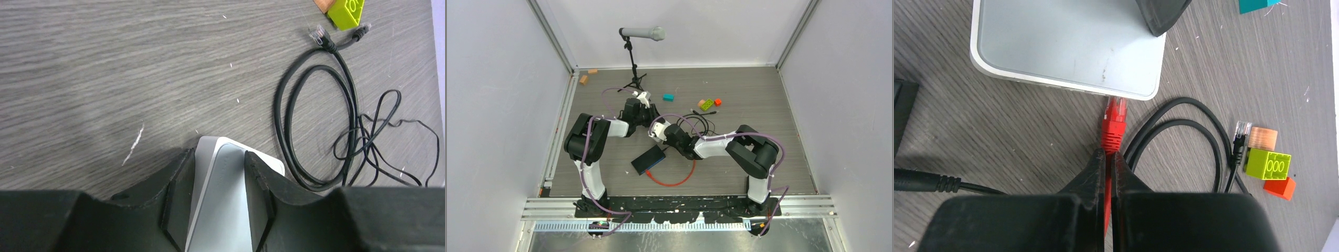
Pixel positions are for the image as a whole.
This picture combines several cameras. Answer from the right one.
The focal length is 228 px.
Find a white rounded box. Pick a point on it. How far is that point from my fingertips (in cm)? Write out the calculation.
Where the fingertips would meet: pixel (1108, 156), depth ≈ 14.9 cm
White rounded box: pixel (1067, 42), depth ≈ 10.9 cm
Forward = object depth − fingertip depth = 10.9 − 14.9 = -4.0 cm
Right of the fingertips ≈ -1.9 cm
Down from the fingertips ≈ -5.9 cm
Straight-line distance = √(forward² + right² + down²) = √((-4.0)² + (-1.9)² + (-5.9)²) = 7.4 cm
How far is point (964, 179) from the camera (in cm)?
11.3
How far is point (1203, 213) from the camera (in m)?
0.033
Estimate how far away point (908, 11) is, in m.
0.094
